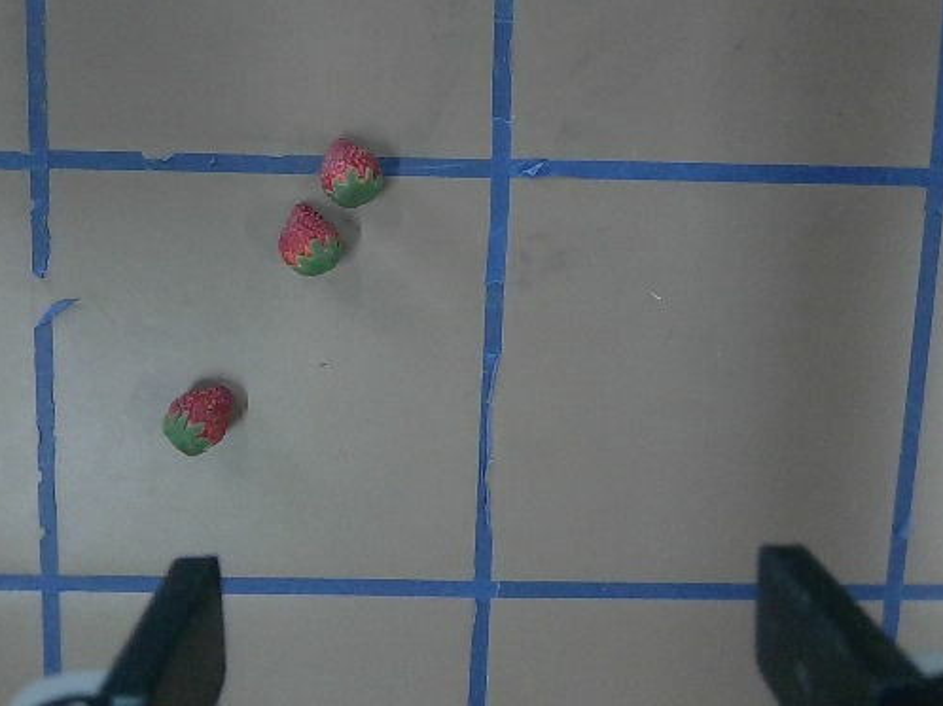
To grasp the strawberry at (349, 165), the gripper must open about 3.0 centimetres.
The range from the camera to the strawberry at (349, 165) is 43.6 centimetres.
